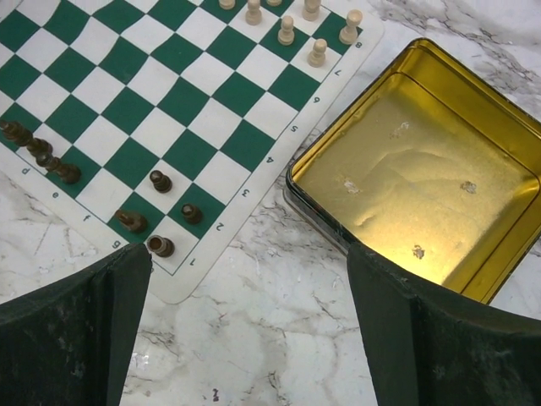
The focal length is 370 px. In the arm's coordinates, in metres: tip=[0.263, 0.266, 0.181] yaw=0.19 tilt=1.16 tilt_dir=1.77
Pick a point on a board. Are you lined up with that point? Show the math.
Board: pixel (154, 85)
Where the gripper would land, going straight down: (256, 283)
Gap right in the image ~ -0.096 m
Gap up in the image ~ 0.182 m
Image right, in the arm's axes = (cos(yaw), sin(yaw)) = (cos(0.19), sin(0.19)) = (0.982, 0.189)
Image up, in the arm's axes = (-sin(yaw), cos(yaw)) = (-0.189, 0.982)
Move = gap right * image right + gap up * image up = -0.096 * (0.982, 0.189) + 0.182 * (-0.189, 0.982) = (-0.129, 0.161) m
New position = tip + move = (0.263, 0.266) + (-0.129, 0.161) = (0.134, 0.427) m
Distance to move = sqrt((-0.129)**2 + 0.161**2) = 0.206 m
Lined up (within 0.02 m)? 0.206 >= 0.02, so no
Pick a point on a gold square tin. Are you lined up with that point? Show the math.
Gold square tin: pixel (438, 178)
Where the gripper would land, going straight down: (256, 283)
Gap right in the image ~ 0.161 m
Gap up in the image ~ 0.090 m
Image right, in the arm's axes = (cos(yaw), sin(yaw)) = (cos(0.19), sin(0.19)) = (0.982, 0.189)
Image up, in the arm's axes = (-sin(yaw), cos(yaw)) = (-0.189, 0.982)
Move = gap right * image right + gap up * image up = 0.161 * (0.982, 0.189) + 0.090 * (-0.189, 0.982) = (0.141, 0.119) m
New position = tip + move = (0.263, 0.266) + (0.141, 0.119) = (0.404, 0.385) m
Distance to move = sqrt(0.141**2 + 0.119**2) = 0.185 m
Lined up (within 0.02 m)? 0.185 >= 0.02, so no
